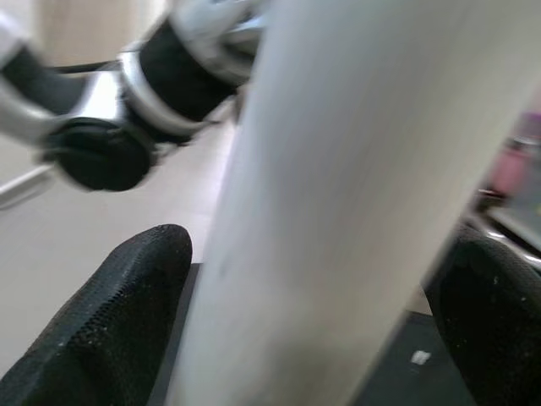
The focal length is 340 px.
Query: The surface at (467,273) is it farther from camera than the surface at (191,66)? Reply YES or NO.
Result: NO
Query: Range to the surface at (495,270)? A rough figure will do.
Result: 0.07 m
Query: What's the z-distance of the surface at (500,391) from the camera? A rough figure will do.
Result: 0.07 m
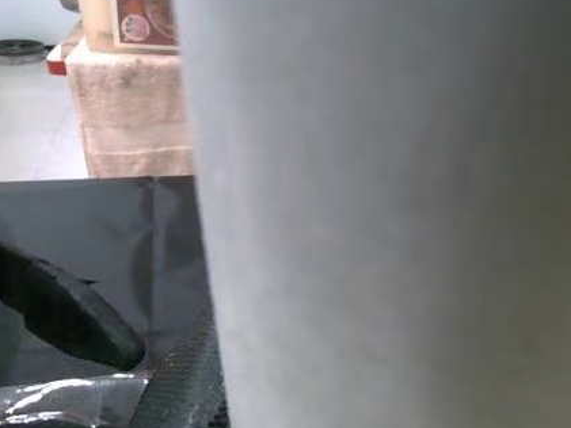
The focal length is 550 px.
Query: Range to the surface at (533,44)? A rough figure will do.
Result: 0.04 m
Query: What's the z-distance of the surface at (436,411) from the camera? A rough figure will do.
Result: 0.06 m
